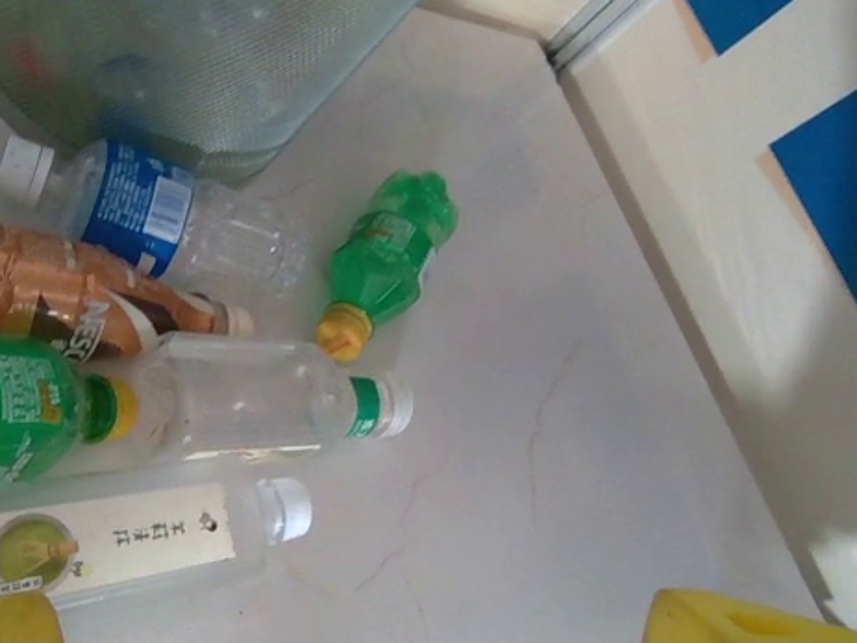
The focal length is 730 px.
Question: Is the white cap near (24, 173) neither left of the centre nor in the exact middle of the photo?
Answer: no

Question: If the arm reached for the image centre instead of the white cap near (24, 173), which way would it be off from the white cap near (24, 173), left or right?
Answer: right

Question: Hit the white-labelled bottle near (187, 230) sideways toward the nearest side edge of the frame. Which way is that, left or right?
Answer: left

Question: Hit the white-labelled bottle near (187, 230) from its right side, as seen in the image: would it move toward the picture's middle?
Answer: no

